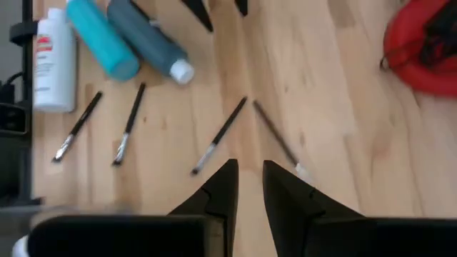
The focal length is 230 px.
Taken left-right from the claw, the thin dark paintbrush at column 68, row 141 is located 10.4 inches left.
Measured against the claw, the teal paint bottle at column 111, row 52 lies left.
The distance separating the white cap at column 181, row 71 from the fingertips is 9.6 inches.
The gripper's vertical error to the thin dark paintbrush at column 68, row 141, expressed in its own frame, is 3.5 inches down.
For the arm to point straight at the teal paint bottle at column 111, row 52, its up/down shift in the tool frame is 1.7 inches up.
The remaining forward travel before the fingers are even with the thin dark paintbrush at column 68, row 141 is 9.3 inches.
